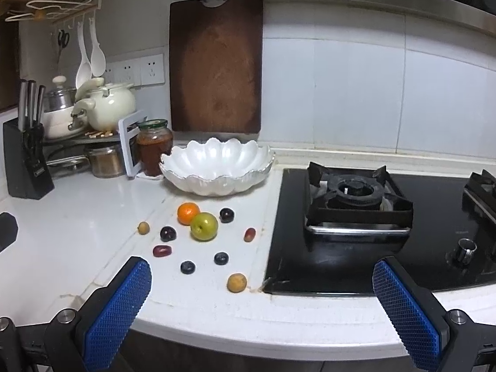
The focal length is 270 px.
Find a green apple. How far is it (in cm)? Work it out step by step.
Pixel: (203, 227)
Edge pixels: (204, 212), (204, 240)
Apparent size = 240 - 212 = 28 px
Real size ~ 4.9 cm
Depth = focal length * real size / apparent size = 270 * 4.9 / 28 = 47.2 cm
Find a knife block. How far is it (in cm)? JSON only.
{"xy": [29, 179], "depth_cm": 54.8}
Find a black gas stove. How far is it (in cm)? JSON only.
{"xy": [477, 231], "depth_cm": 43.4}
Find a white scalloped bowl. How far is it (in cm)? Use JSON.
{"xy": [215, 167], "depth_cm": 74.6}
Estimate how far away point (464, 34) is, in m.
0.564
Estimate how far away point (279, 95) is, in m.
0.737
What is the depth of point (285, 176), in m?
0.710
